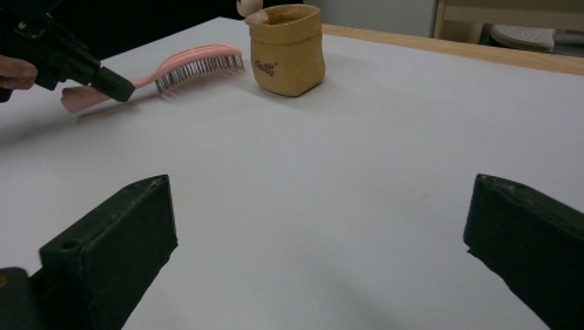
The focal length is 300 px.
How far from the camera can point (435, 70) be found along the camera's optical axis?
33.0 centimetres

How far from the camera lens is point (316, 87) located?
338mm

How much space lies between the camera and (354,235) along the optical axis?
0.599 feet

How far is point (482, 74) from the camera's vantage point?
30.9 centimetres

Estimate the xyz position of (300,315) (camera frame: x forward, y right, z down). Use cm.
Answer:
(15.1, 0.5, 7.7)

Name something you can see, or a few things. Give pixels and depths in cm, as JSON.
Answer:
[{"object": "pouch", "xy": [287, 48], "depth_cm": 29.2}, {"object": "brush", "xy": [172, 68], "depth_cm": 37.7}]

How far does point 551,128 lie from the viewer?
230mm

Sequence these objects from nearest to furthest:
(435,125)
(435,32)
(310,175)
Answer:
(310,175)
(435,125)
(435,32)

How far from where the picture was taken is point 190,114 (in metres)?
0.332

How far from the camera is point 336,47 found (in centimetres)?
42.4

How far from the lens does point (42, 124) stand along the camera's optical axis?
367mm

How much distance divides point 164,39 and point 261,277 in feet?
1.880

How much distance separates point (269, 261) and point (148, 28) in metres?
1.356

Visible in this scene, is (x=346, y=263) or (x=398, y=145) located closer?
(x=346, y=263)

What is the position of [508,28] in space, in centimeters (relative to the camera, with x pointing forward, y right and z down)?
(152.7, 111.8, -70.3)

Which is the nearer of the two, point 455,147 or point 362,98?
point 455,147

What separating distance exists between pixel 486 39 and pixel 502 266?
2.078 metres

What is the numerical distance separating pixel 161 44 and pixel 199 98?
0.285m
